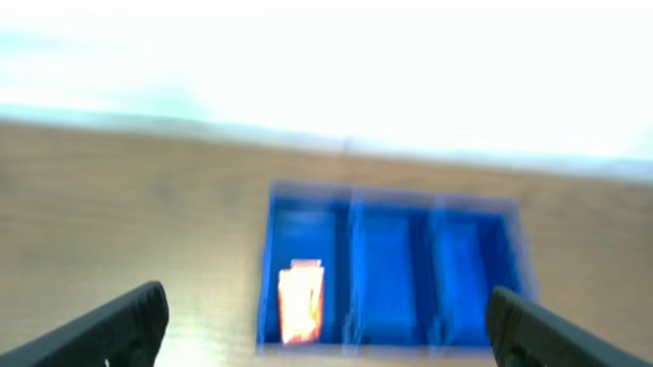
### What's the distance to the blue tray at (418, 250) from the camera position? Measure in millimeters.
Along the camera's viewing axis, the blue tray at (418, 250) is 407 millimeters out.

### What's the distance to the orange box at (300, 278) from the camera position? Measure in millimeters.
Along the camera's viewing axis, the orange box at (300, 278) is 372 millimeters out.

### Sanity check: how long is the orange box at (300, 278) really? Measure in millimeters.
The true length of the orange box at (300, 278), not its pixel size, is 99 millimeters.

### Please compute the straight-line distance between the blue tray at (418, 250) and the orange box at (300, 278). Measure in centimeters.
The real-world distance between the blue tray at (418, 250) and the orange box at (300, 278) is approximately 15.0 centimeters.

